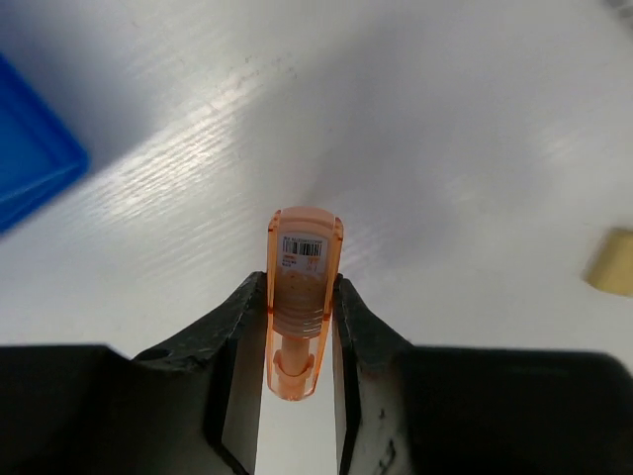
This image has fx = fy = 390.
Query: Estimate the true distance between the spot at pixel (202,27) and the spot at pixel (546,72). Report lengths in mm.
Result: 147mm.
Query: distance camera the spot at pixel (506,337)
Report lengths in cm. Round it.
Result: 22cm.
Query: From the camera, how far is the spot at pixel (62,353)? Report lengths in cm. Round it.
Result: 3cm.
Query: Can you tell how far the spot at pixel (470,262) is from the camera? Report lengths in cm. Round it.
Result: 20cm.
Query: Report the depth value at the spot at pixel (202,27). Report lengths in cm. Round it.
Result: 15cm.
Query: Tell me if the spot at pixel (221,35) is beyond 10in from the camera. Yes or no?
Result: No.
